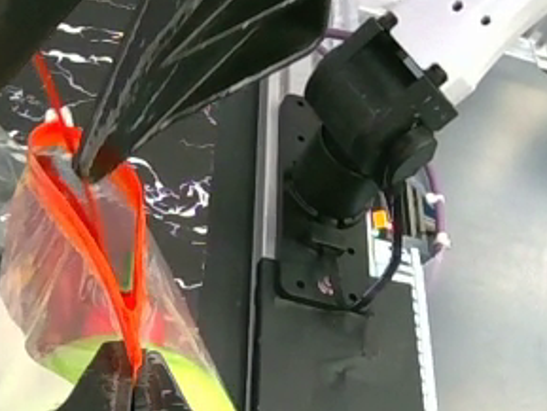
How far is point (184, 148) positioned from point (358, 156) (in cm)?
15.0

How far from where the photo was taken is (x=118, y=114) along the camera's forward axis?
0.188m

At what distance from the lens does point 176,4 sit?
176mm

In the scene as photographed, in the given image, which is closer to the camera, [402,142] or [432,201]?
[402,142]

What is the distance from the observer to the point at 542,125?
0.764 metres

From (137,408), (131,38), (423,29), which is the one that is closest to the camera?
(137,408)

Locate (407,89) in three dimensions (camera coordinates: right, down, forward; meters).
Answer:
(0.077, -0.067, 0.466)

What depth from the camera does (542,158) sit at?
0.734 m

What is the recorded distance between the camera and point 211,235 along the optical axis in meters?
0.544

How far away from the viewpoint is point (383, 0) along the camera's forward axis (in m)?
0.798

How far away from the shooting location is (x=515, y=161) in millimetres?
716

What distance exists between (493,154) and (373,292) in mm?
266

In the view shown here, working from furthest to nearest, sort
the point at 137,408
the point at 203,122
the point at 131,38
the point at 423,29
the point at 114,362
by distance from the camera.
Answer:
the point at 203,122
the point at 423,29
the point at 131,38
the point at 114,362
the point at 137,408

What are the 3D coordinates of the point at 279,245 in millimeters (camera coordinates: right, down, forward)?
(3, 30, 544)

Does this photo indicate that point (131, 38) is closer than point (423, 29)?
Yes

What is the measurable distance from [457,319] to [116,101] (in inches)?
17.32

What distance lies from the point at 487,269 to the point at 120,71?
487 millimetres

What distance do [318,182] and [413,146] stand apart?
91 mm

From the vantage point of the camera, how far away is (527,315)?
0.606 meters

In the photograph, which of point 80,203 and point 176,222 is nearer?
point 80,203

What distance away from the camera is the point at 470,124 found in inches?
28.52

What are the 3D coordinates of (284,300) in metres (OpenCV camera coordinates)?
(0.007, 0.067, 0.523)

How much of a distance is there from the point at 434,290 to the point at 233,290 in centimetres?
16.0
